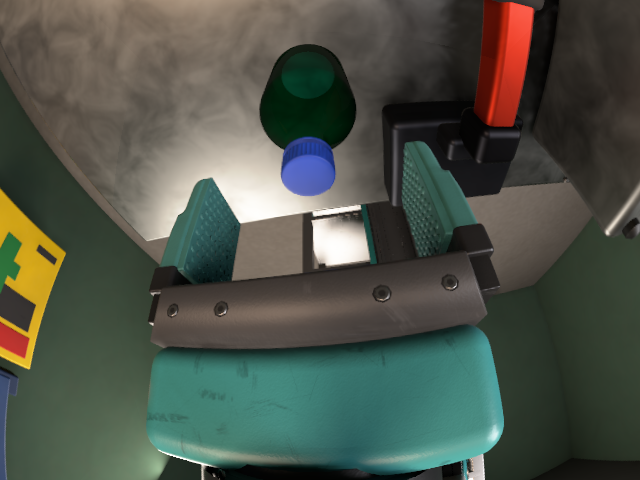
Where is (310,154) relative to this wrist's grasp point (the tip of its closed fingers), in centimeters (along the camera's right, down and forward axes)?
(0.0, -1.4, -0.8)

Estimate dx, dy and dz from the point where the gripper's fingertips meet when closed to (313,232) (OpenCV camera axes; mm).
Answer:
(-24, -6, 1002)

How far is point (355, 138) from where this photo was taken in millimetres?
290

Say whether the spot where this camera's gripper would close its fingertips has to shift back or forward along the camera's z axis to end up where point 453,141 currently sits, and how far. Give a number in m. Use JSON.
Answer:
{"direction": "forward", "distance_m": 0.070}

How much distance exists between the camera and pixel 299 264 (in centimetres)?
216.8

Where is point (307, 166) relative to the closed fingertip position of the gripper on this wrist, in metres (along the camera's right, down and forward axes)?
(-0.002, -0.009, -0.004)

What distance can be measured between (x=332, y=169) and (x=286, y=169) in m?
0.02

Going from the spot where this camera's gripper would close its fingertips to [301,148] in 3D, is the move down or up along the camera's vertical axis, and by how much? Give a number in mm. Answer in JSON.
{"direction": "up", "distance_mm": 18}

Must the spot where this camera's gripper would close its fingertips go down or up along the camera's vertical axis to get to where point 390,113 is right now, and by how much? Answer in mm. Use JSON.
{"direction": "up", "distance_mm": 99}

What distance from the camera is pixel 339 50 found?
0.20 metres

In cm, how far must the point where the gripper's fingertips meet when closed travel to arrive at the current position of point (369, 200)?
25.9

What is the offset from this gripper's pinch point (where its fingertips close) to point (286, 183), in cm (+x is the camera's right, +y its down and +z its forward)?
(-1.3, -0.3, 0.5)

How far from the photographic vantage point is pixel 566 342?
2.17 m

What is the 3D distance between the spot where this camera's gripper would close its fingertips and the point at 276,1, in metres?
0.19

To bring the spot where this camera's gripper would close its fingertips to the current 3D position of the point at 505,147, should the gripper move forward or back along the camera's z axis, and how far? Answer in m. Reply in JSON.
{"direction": "forward", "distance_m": 0.038}

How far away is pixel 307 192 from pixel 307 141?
2.7cm

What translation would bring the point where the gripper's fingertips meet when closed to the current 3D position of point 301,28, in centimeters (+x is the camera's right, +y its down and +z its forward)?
(-1.3, -16.5, 5.7)

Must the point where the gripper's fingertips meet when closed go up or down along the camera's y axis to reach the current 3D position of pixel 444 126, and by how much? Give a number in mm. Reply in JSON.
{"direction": "up", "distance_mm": 78}

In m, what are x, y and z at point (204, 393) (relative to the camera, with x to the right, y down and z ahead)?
(-0.029, 0.038, 0.054)
